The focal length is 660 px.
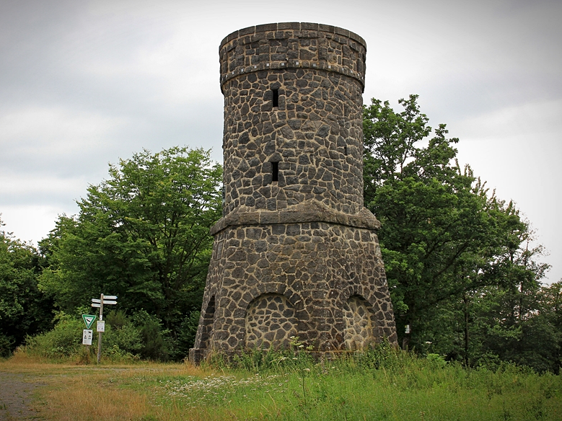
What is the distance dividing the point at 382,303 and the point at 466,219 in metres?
7.57

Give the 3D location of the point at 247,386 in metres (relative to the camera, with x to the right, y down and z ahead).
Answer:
(-0.62, 3.22, 12.08)

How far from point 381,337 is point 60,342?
1102 centimetres

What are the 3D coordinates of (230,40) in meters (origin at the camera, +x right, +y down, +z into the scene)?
(-1.43, -4.82, 18.68)

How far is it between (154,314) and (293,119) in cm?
1333

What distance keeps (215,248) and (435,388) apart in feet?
27.7

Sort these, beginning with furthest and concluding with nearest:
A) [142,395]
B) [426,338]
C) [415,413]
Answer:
[426,338], [142,395], [415,413]

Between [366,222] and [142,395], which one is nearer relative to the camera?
[142,395]

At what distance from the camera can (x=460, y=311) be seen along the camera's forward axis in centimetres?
3068

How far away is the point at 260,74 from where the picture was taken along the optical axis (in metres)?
18.0

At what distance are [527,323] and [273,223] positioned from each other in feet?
69.9

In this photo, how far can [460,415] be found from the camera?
9476 mm

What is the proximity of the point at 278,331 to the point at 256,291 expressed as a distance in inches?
44.2

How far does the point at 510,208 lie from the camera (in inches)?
1139

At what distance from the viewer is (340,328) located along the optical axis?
1636 cm

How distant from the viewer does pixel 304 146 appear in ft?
57.5

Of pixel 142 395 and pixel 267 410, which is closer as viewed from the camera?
pixel 267 410

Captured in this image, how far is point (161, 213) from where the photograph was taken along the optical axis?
2837 centimetres

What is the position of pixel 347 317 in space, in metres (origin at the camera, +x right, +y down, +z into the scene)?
(1.68, 2.71, 16.87)

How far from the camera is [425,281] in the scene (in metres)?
24.8

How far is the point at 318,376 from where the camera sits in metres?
12.9

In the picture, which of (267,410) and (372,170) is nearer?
(267,410)

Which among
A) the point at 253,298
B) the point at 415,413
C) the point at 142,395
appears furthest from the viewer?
the point at 253,298
